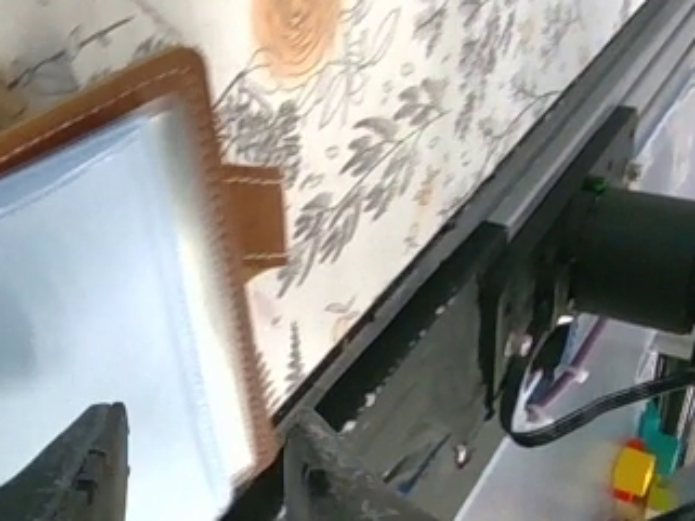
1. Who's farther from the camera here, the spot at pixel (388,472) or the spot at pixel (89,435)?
The spot at pixel (388,472).
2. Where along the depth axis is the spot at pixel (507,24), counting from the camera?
Approx. 36.1 cm.
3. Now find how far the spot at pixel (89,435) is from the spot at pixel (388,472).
Approx. 24.4 cm.
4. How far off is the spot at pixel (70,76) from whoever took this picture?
Approx. 16.6 cm.
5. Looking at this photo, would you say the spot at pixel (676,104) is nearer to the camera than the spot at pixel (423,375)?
No.
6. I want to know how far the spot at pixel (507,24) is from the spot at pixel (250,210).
Approx. 20.2 cm.
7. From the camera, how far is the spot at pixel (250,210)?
Approx. 19.2 cm.
